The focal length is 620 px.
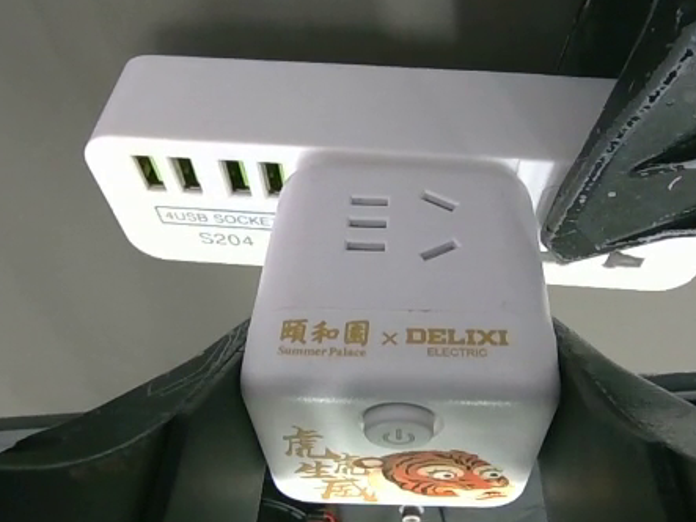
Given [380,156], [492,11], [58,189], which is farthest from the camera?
[58,189]

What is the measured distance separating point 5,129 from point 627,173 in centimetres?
18.9

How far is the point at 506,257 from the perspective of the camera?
120mm

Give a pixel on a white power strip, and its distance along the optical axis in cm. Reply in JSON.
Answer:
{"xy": [201, 139], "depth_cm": 14.4}

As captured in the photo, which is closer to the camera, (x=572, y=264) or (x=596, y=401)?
(x=596, y=401)

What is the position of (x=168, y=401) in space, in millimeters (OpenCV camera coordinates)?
(-26, 21, 94)

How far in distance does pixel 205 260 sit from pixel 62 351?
14.5 centimetres

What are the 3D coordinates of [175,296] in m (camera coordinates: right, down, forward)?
(-0.068, 0.014, 0.251)

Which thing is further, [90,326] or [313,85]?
[90,326]

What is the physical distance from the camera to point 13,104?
0.198 m

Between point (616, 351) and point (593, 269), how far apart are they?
10.3 centimetres

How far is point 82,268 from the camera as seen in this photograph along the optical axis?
0.245m

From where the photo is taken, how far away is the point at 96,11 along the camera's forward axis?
17.3cm

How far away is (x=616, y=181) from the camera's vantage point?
0.408 ft

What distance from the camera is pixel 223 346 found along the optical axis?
0.122m

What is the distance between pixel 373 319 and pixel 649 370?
18.9cm

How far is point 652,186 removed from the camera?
124mm

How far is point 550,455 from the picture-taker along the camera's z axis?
11.8 cm

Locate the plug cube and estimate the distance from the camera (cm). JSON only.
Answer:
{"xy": [398, 341], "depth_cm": 11.2}
